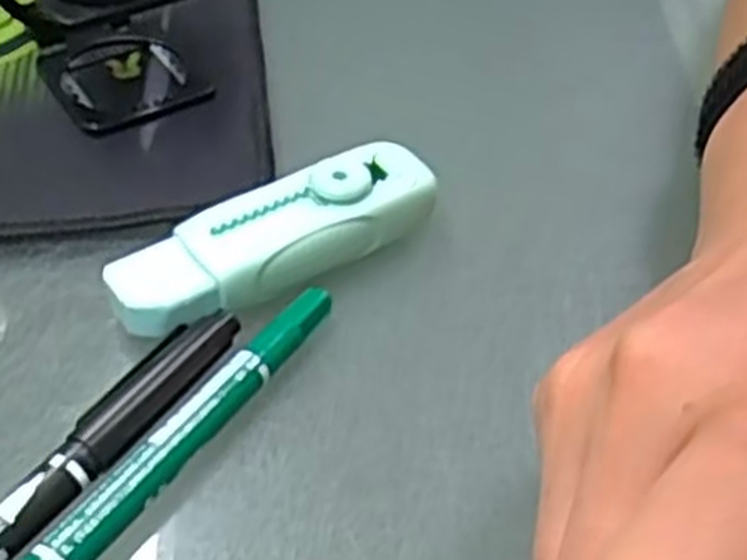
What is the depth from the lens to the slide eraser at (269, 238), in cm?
24.5
